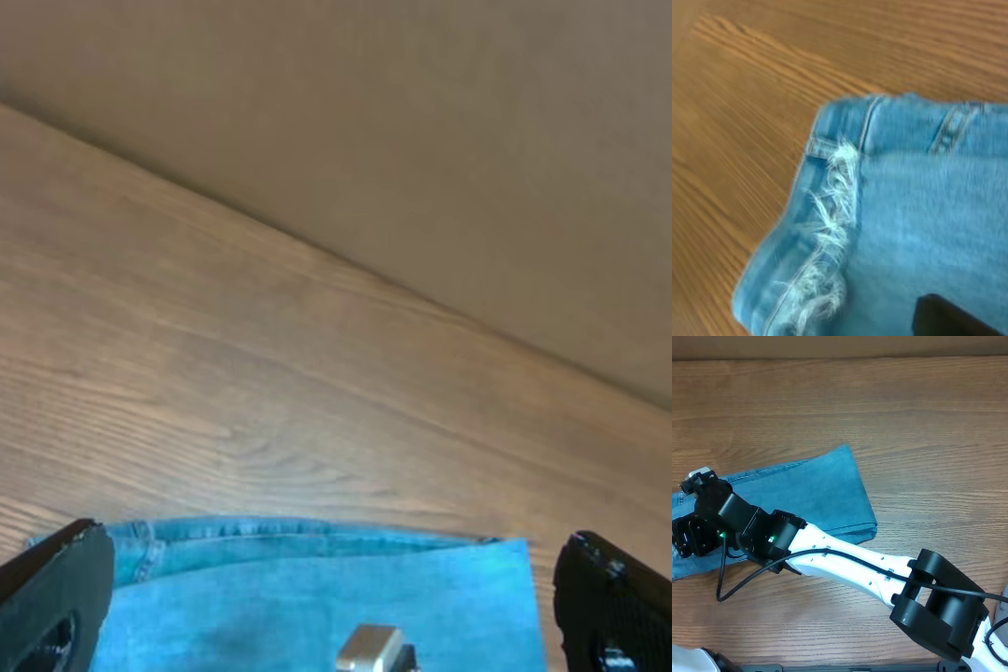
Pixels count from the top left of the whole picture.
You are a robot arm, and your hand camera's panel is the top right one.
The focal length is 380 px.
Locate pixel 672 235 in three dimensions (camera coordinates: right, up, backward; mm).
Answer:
(-167, -67, -355)

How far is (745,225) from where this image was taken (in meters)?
0.316

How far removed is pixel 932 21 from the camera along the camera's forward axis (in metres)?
0.311

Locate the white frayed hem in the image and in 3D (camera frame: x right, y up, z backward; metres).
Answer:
(826, 235), at (-0.009, -0.043, -0.242)

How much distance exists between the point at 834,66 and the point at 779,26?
105 mm

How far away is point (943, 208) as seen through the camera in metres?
0.223

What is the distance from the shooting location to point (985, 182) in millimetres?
216

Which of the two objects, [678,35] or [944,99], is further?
[678,35]

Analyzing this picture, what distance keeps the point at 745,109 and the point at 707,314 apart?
0.651ft

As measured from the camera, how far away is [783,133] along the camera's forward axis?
33.8 cm

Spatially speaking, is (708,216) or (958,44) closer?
(958,44)

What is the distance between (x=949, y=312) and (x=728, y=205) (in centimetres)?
27.9

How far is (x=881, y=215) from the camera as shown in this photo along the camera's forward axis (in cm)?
23.5

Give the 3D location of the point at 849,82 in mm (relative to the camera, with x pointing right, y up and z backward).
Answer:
(7, 72, -326)

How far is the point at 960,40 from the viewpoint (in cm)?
29.3

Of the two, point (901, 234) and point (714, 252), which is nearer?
point (901, 234)

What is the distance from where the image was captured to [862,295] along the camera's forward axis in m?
0.228
